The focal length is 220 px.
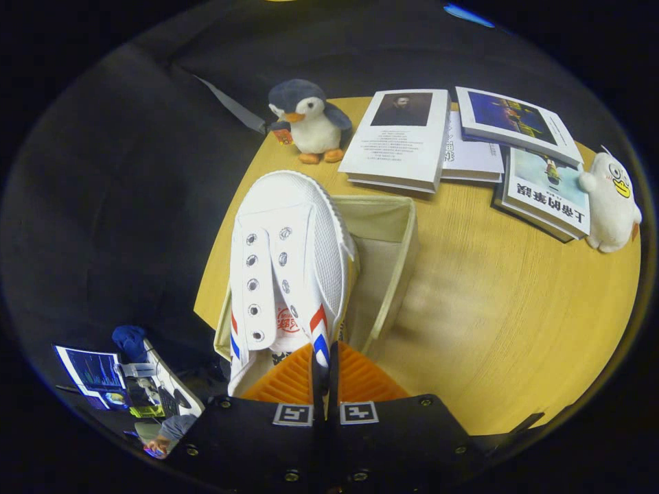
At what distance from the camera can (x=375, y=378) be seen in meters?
0.091

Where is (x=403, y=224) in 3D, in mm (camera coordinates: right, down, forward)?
(88, -32, 256)

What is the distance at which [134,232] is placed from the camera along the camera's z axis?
0.603 meters

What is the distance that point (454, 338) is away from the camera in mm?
285

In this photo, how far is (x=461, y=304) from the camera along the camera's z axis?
0.299 metres

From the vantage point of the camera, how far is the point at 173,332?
81.5 centimetres

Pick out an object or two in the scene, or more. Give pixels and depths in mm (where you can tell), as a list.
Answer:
- round wooden table (497, 316): 265 mm
- screen (100, 374)
- cream fabric storage box (392, 241): 351 mm
- white plush duck (614, 203)
- plush penguin (309, 123): 368 mm
- white canvas shoe (285, 267): 137 mm

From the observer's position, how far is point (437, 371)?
0.275 m

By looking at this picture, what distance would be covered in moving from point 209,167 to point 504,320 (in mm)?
1079

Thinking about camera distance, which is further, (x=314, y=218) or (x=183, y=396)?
(x=183, y=396)

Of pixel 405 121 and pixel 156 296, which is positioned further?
pixel 156 296

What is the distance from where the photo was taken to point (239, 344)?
0.130m

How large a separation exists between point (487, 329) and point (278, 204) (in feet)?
1.160

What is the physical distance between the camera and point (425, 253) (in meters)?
0.350

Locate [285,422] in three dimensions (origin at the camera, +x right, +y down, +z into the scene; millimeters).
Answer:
(-15, 68, 52)

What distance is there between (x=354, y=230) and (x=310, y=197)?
208 millimetres

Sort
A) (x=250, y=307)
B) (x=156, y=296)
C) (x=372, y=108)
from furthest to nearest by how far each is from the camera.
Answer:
1. (x=156, y=296)
2. (x=372, y=108)
3. (x=250, y=307)

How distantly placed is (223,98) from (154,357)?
131.9cm
